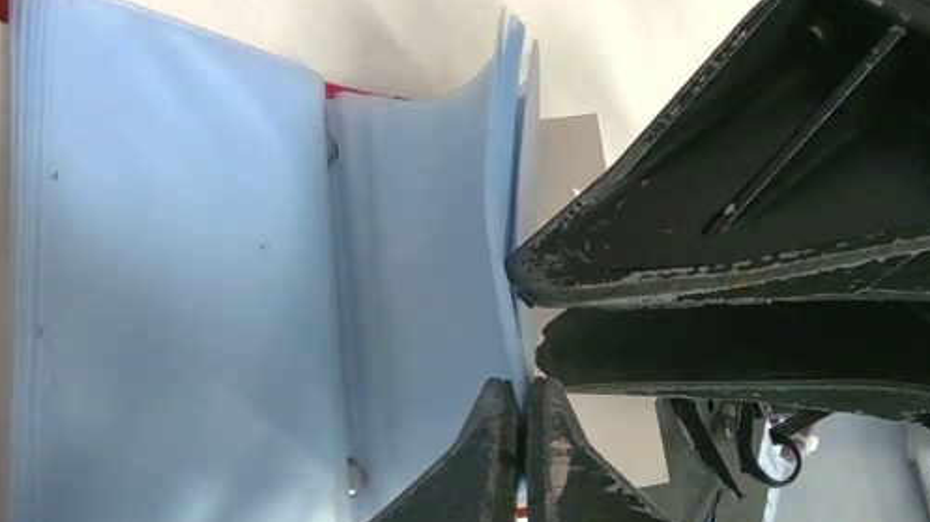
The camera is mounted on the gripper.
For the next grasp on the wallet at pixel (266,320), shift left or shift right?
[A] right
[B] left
B
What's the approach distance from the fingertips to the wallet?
1.5 cm.
